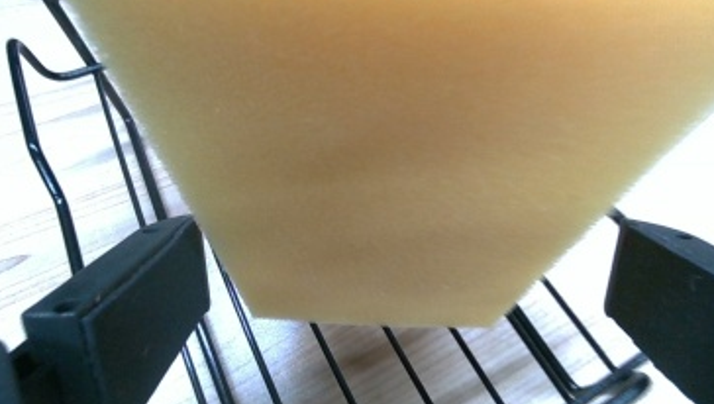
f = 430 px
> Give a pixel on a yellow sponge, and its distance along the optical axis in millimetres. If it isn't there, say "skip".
column 418, row 138, 46 mm
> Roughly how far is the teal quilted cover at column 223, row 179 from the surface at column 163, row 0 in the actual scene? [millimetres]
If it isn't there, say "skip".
skip
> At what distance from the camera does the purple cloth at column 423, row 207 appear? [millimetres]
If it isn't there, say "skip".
skip
